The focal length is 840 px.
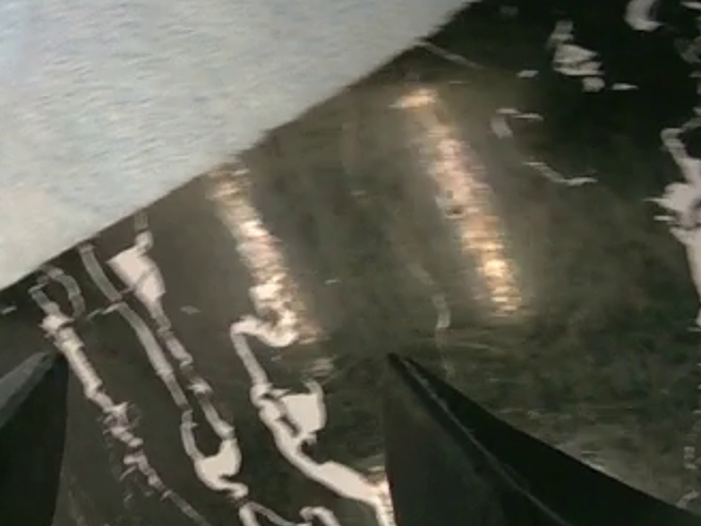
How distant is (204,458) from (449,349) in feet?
0.343

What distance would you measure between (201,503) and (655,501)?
8.79 inches

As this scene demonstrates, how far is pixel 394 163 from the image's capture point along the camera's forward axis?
7.50 inches

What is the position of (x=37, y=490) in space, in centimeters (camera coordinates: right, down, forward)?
(-4.7, 3.4, 12.1)

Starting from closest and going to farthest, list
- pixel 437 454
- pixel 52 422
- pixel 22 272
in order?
1. pixel 437 454
2. pixel 52 422
3. pixel 22 272

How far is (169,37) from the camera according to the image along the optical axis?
0.610 ft

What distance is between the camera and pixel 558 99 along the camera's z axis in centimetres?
17.0

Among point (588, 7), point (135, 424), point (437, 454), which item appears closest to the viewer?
point (437, 454)

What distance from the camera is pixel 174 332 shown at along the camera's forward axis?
9.71 inches

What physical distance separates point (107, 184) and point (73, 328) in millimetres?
69

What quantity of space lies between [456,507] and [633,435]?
11.7 cm

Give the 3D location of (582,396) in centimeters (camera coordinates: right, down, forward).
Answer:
(5.4, 3.1, 20.5)

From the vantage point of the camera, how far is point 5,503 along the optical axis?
0.336 feet

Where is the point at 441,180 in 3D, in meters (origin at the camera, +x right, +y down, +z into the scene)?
(0.019, -0.018, 0.189)

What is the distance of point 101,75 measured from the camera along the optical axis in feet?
0.644

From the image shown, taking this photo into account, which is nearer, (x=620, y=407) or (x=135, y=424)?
(x=620, y=407)

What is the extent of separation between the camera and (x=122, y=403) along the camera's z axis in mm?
275

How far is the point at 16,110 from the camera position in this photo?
0.210 metres

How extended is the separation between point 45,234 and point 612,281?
0.495 feet

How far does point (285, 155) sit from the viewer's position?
200 millimetres

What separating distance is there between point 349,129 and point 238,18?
3.5cm

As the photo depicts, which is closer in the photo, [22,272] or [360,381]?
[360,381]

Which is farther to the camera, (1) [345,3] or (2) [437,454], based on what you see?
(1) [345,3]
